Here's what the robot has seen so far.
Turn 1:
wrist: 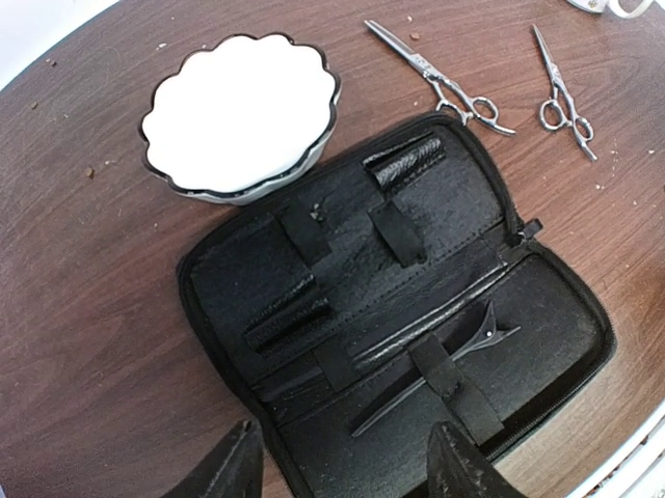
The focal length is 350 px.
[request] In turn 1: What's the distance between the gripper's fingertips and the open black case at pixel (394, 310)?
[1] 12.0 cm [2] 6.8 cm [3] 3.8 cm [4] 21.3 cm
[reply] 1
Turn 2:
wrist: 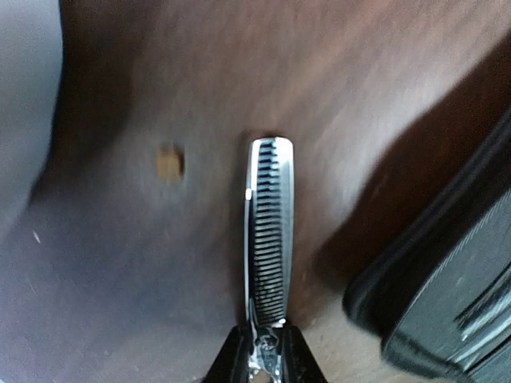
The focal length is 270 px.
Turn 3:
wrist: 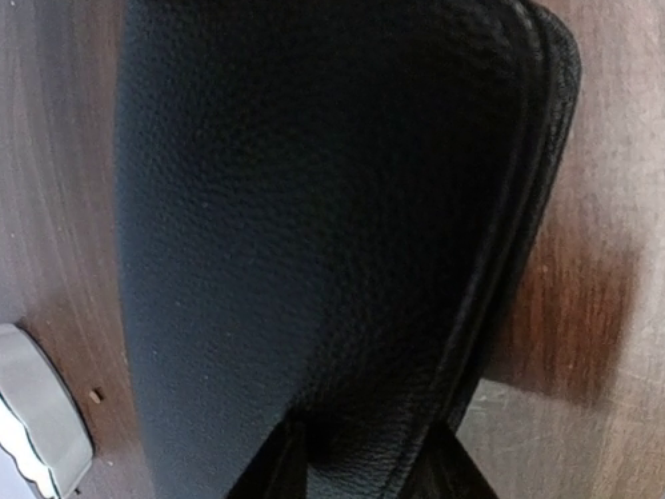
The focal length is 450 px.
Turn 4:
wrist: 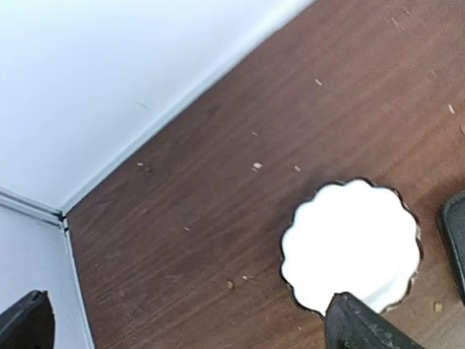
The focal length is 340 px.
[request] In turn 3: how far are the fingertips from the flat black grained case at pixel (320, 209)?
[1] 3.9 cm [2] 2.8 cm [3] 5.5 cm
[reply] 3
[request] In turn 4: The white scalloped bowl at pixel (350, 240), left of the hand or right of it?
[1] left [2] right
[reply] 2
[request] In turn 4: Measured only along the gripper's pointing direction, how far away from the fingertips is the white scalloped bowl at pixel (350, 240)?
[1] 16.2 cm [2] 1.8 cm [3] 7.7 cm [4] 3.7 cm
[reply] 1
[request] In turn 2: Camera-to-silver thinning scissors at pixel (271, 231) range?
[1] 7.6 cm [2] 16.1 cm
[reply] 1
